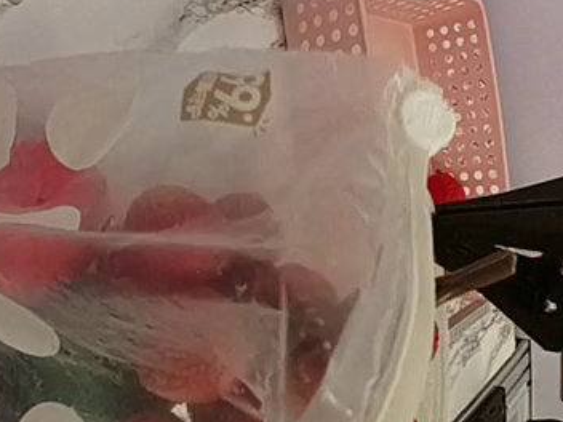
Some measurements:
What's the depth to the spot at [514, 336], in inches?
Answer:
27.5 inches.
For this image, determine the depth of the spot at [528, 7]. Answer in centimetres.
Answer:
62.5 centimetres.
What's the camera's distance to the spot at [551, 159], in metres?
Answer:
0.656 metres.
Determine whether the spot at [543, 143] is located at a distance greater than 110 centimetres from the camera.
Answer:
No.
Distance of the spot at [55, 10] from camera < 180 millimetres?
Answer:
No.
